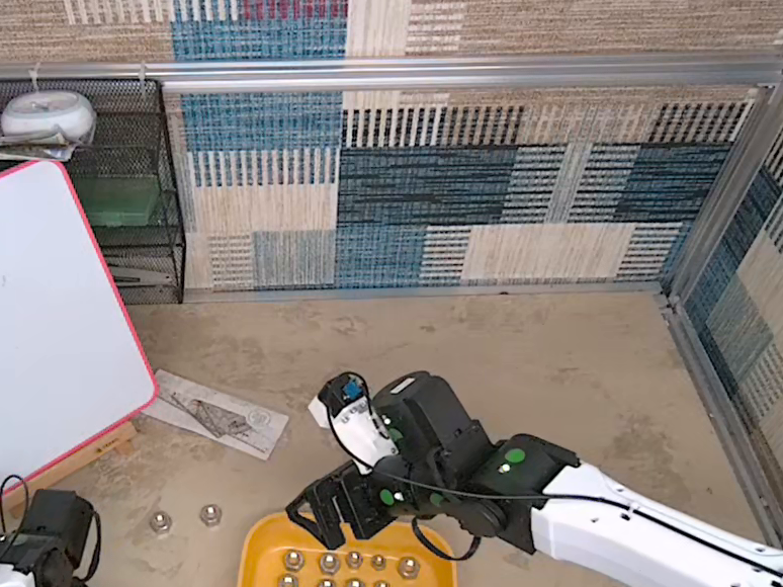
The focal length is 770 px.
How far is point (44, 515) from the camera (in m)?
0.713
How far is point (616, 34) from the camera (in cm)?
94.5
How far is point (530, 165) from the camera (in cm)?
110.4
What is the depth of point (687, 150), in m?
1.083
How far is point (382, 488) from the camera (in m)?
0.703
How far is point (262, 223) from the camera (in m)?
1.163
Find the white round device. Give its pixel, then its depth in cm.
(61, 115), 90.2 cm
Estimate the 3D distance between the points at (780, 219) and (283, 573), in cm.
80.2
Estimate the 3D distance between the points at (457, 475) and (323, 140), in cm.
59.9
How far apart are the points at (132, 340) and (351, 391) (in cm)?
38.6
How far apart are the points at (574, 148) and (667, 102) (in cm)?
12.5
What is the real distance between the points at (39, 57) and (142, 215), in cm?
22.7
